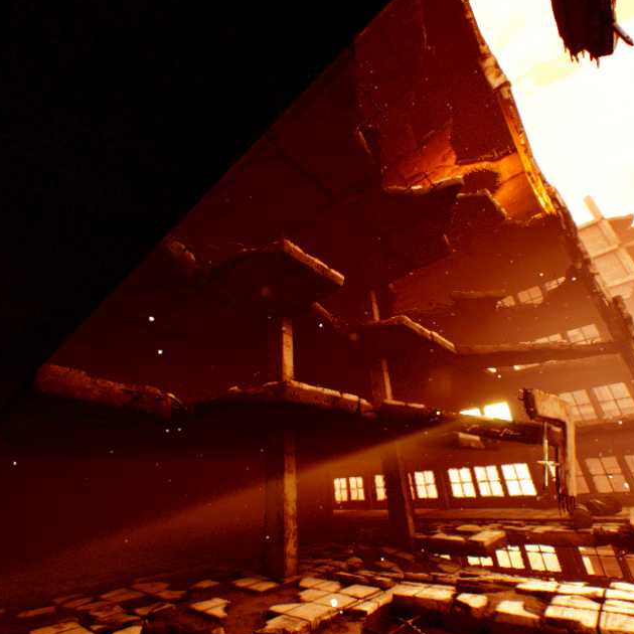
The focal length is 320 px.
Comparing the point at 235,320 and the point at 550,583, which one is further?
the point at 235,320

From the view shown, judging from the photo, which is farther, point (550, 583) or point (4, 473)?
point (4, 473)

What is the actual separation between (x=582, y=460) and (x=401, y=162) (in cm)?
1615

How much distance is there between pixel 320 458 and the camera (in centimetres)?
1551

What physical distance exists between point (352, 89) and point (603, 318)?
12.3 m

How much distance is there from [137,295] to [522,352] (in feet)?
41.8

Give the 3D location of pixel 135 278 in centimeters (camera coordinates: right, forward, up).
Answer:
(-395, 698, 85)

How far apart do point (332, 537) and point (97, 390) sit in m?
9.49

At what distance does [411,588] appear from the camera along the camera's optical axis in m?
5.22

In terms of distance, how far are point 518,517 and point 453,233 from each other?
11.7m

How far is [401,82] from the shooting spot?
12.1 m

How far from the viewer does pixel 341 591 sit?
516 centimetres

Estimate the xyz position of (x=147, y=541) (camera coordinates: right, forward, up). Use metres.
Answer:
(-5.89, 11.17, -7.80)

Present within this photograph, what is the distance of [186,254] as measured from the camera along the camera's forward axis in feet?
21.7

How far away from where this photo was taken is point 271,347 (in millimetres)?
8668

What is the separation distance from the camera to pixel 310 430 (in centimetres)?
761

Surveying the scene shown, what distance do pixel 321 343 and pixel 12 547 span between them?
10.3 meters

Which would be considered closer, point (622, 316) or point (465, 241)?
point (622, 316)

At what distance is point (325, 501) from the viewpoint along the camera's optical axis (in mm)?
17870

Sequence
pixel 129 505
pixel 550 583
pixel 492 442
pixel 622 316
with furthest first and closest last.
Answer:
pixel 492 442 > pixel 129 505 > pixel 622 316 > pixel 550 583

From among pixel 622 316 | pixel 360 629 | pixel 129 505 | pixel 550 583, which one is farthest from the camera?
pixel 129 505

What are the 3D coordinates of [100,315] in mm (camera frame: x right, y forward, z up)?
(-5569, 8247, 46)

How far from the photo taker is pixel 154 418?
5445mm
